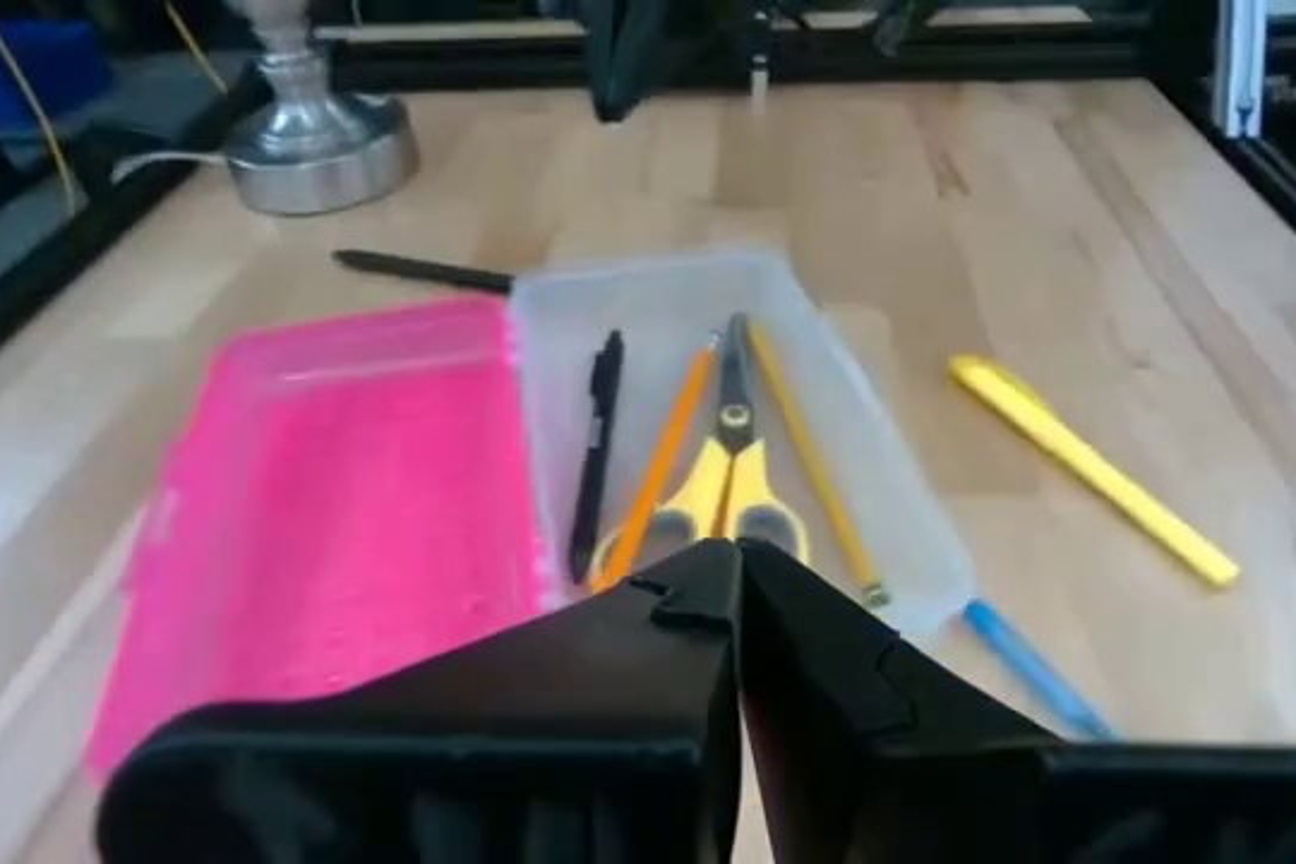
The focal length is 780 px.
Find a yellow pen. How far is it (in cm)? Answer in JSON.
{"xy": [985, 380], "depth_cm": 34.8}
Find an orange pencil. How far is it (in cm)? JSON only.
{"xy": [675, 428], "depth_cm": 33.8}
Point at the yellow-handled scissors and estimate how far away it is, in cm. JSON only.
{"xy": [723, 505], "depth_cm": 30.1}
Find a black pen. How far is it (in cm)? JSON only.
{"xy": [608, 361], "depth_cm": 36.7}
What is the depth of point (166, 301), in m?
0.451
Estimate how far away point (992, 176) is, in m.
0.506
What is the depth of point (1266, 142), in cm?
51.4
